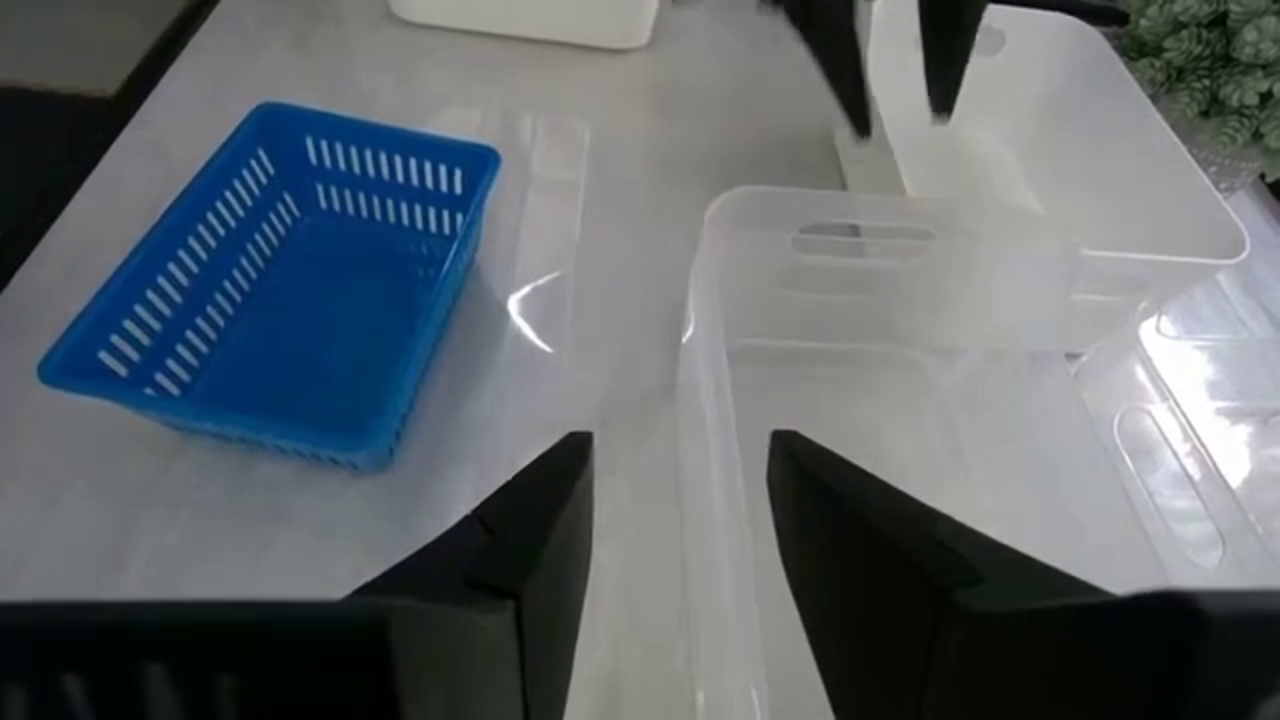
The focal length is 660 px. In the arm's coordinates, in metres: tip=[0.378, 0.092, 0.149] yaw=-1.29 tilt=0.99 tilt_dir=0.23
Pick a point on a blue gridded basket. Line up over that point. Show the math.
Blue gridded basket: pixel (255, 333)
Where the gripper would land: (629, 665)
Offset right in the picture ≈ -0.172 m
Offset up in the picture ≈ 0.131 m
Picture right, in the arm's axes = (cos(yaw), sin(yaw)) = (cos(-1.29), sin(-1.29)) = (0.277, -0.961)
Picture up, in the arm's axes = (-sin(yaw), cos(yaw)) = (0.961, 0.277)
Move = offset right * picture right + offset up * picture up = -0.172 * (0.277, -0.961) + 0.131 * (0.961, 0.277) = (0.078, 0.202) m
New position = tip + move = (0.378, 0.092) + (0.078, 0.202) = (0.456, 0.294) m
Length of the move = sqrt(0.078^2 + 0.202^2) = 0.217 m
Lined up already (within 0.02 m)? 0.217 >= 0.02, so no
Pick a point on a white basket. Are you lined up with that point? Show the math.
White basket: pixel (1055, 143)
Where the gripper would land: (629, 665)
Offset right in the picture ≈ 0.254 m
Offset up in the picture ≈ 0.291 m
Picture right, in the arm's axes = (cos(yaw), sin(yaw)) = (cos(-1.29), sin(-1.29)) = (0.277, -0.961)
Picture up, in the arm's axes = (-sin(yaw), cos(yaw)) = (0.961, 0.277)
Move = offset right * picture right + offset up * picture up = 0.254 * (0.277, -0.961) + 0.291 * (0.961, 0.277) = (0.350, -0.163) m
New position = tip + move = (0.378, 0.092) + (0.350, -0.163) = (0.728, -0.071) m
Length of the move = sqrt(0.350^2 + (-0.163)^2) = 0.386 m
Lined up (within 0.02 m)? 0.386 >= 0.02, so no
